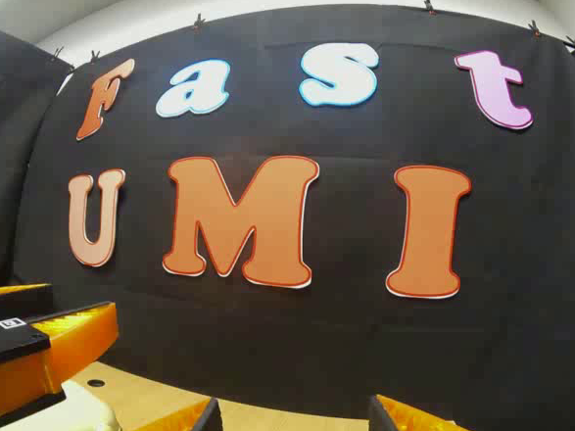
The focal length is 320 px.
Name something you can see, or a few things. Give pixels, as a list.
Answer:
- cream suitcase (48, 425)

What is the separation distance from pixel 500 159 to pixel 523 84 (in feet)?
0.836

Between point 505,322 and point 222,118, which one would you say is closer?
point 505,322

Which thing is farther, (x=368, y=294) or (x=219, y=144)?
(x=219, y=144)

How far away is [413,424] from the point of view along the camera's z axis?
9.3cm

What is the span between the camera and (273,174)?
0.641m

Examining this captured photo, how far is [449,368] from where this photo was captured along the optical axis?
535 mm

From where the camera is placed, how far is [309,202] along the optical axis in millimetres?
621

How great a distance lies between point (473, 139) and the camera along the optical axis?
1.815 feet

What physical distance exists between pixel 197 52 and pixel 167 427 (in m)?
0.961

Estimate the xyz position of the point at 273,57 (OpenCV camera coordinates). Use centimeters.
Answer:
(-3.5, -45.3, 70.0)

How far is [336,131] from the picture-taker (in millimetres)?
626

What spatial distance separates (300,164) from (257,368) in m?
0.521

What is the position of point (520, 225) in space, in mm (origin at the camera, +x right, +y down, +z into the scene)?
(471, 2, 517)

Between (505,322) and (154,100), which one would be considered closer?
(505,322)

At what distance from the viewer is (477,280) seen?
53.5cm

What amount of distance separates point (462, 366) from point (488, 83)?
2.341 ft

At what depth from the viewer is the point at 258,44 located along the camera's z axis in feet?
2.370
